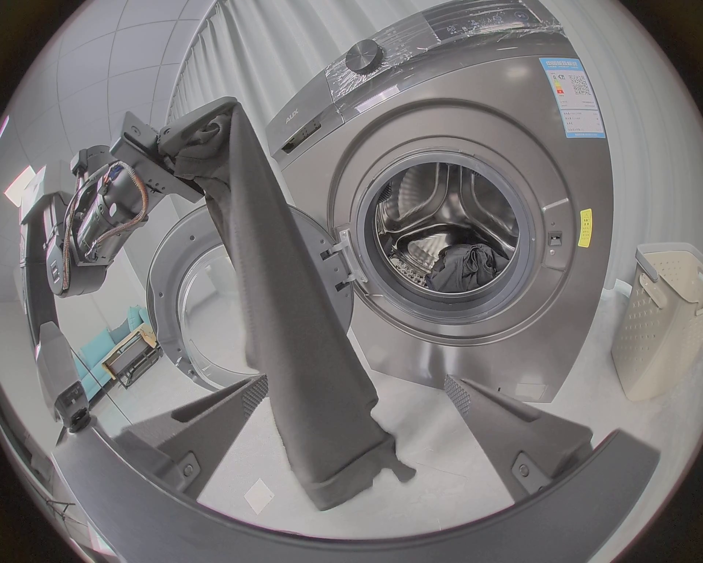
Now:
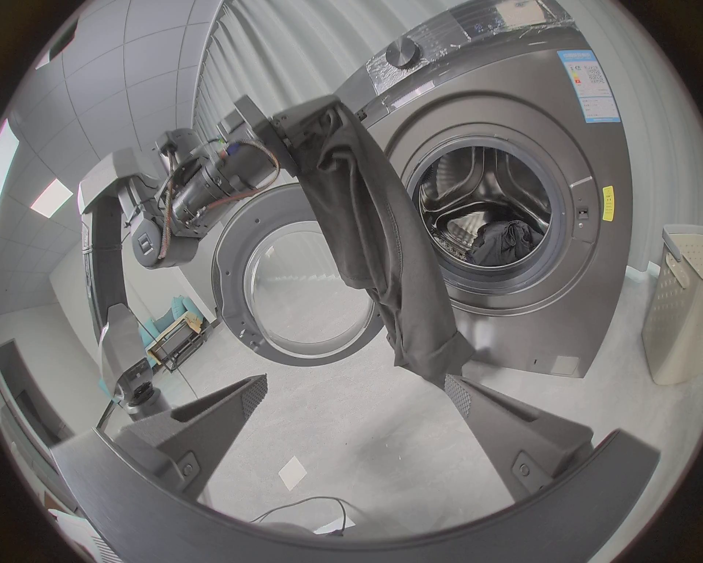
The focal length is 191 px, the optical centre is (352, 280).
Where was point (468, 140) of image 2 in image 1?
[430, 156]
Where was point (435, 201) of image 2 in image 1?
[396, 221]
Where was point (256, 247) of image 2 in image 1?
[190, 267]
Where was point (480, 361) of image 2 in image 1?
[442, 388]
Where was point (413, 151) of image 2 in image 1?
[368, 166]
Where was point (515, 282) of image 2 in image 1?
[478, 311]
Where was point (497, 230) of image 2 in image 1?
[458, 254]
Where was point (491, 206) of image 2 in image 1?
[454, 228]
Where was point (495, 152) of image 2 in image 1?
[460, 169]
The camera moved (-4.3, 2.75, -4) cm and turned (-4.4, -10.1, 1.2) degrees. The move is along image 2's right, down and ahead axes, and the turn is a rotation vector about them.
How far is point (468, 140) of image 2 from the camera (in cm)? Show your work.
In image 1: (430, 156)
Lens distortion: too large to triangulate
Depth by eye ≈ 23.6 cm
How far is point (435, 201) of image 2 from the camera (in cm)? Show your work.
In image 1: (396, 221)
Lens distortion: too large to triangulate
Depth by eye ≈ 62.3 cm
